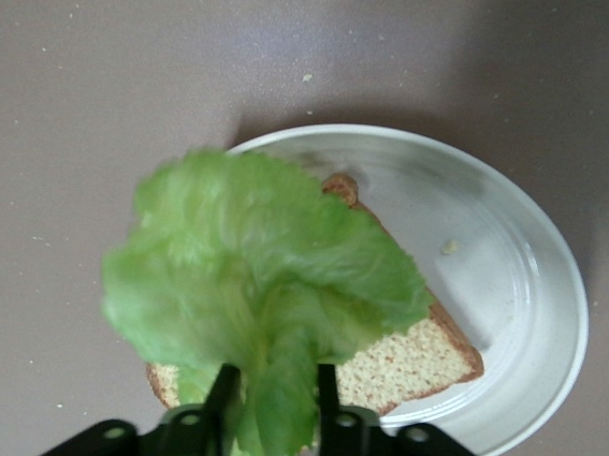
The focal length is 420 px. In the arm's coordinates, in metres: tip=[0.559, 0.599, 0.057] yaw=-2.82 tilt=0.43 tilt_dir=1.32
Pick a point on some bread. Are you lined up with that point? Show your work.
Bread: at (412, 359)
Going straight down, the gripper lands at: (280, 388)
Error right in the image ≈ 0.052 m
Error up in the image ≈ -0.010 m (measured parallel to the ground, though from here the point appears above the landing spot)
Image right, in the arm's axes = (cos(yaw), sin(yaw)) = (cos(-2.82), sin(-2.82)) = (-0.949, -0.316)
Image up, in the arm's axes = (-sin(yaw), cos(yaw)) = (0.316, -0.949)
Move = error right × image right + error up × image up = 0.052 × (-0.949, -0.316) + (-0.010) × (0.316, -0.949) = (-0.053, -0.007) m
Goal = tip + move = (0.559, 0.599) + (-0.053, -0.007) = (0.506, 0.592) m
Distance to move = √((-0.053)² + (-0.007)²) = 0.053 m
Lined up (within 0.02 m)? 0.053 ≥ 0.02, so no
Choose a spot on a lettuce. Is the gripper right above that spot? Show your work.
Lettuce: at (251, 268)
Going straight down, the gripper lands at: (280, 388)
Error right in the image ≈ -0.006 m
Error up in the image ≈ 0.057 m
Image right, in the arm's axes = (cos(yaw), sin(yaw)) = (cos(-2.82), sin(-2.82)) = (-0.949, -0.316)
Image up, in the arm's axes = (-sin(yaw), cos(yaw)) = (0.316, -0.949)
Move = error right × image right + error up × image up = -0.006 × (-0.949, -0.316) + 0.057 × (0.316, -0.949) = (0.024, -0.052) m
Goal = tip + move = (0.559, 0.599) + (0.024, -0.052) = (0.583, 0.547) m
Distance to move = √(0.024² + (-0.052)²) = 0.057 m
Lined up (within 0.02 m)? 0.057 ≥ 0.02, so no
